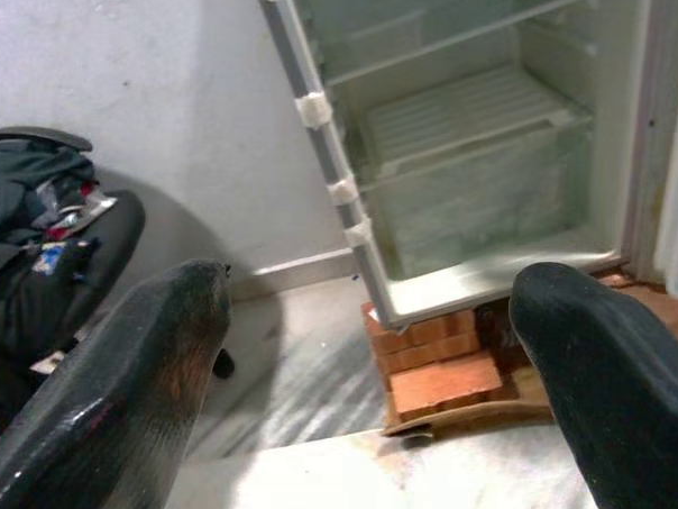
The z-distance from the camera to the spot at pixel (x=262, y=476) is 89 cm.
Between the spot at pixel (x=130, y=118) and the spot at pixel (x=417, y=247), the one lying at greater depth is the spot at pixel (x=130, y=118).
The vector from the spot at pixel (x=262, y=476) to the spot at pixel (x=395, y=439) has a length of 27 cm.
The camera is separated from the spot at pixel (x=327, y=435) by 92 cm.
